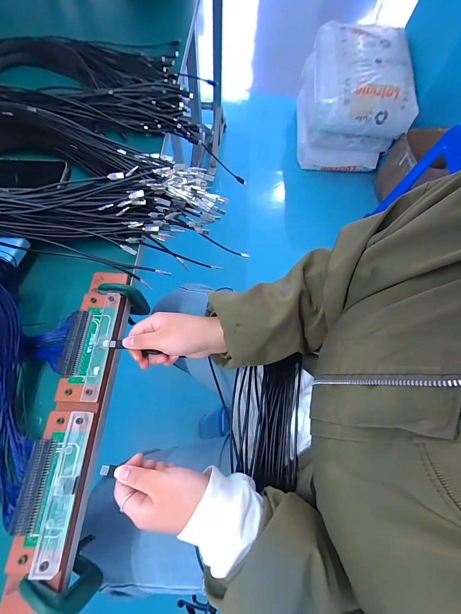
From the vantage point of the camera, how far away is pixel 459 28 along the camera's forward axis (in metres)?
1.153

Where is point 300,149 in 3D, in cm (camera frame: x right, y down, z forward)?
(37.9, -85.8, 149.6)

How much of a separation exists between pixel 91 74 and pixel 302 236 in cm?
141.9

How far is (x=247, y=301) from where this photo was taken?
1.155 feet

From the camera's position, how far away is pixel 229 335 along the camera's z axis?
1.104ft

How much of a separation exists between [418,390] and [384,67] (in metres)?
1.653

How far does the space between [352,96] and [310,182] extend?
45.1 cm

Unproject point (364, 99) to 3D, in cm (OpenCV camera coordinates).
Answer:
(60.2, -93.2, 123.6)

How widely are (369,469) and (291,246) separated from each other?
1.684 meters

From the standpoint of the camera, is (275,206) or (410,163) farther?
(275,206)

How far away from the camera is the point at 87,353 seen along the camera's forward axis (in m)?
0.341

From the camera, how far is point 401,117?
4.117ft

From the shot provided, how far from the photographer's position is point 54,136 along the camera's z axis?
46.8cm

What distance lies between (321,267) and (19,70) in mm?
753

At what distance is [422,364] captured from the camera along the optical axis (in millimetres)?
203

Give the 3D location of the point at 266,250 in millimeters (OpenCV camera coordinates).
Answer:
(231, -360, 1764)

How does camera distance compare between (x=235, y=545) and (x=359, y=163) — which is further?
(x=359, y=163)

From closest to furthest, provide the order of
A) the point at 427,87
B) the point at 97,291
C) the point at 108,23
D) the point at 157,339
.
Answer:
the point at 157,339
the point at 97,291
the point at 108,23
the point at 427,87

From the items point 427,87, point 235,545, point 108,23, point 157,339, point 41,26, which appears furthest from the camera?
point 427,87

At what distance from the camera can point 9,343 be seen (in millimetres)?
310

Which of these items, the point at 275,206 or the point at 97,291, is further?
the point at 275,206

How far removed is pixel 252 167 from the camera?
1.982 metres

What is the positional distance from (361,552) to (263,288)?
273 mm
